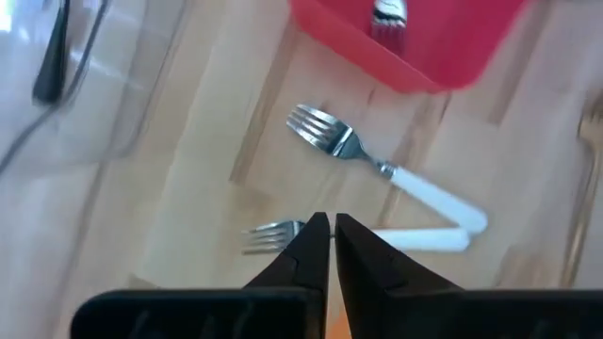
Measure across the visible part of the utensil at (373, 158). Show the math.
True size ≈ 16.7 cm
Opposite edges: (291, 113), (486, 222)
Size in the image = sqrt((486 - 291)^2 + (222 - 113)^2) = 223 px
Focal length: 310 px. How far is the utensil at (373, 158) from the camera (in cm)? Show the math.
Depth = focal length * true size / size in the image = 310 * 16.7 / 223 = 23.2 cm
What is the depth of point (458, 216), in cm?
22.7
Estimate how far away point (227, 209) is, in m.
0.228
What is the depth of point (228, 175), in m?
0.226
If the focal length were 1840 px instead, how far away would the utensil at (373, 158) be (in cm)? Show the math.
Depth = focal length * true size / size in the image = 1840 * 16.7 / 223 = 137.8 cm
